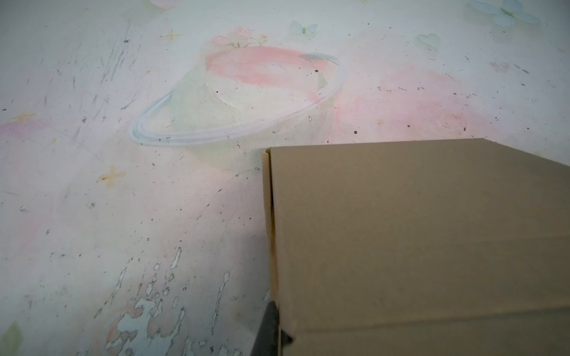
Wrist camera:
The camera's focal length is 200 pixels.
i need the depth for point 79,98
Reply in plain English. About 240 millimetres.
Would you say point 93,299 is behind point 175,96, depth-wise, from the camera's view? No
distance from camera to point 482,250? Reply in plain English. About 103 millimetres.
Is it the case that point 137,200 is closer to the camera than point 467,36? Yes
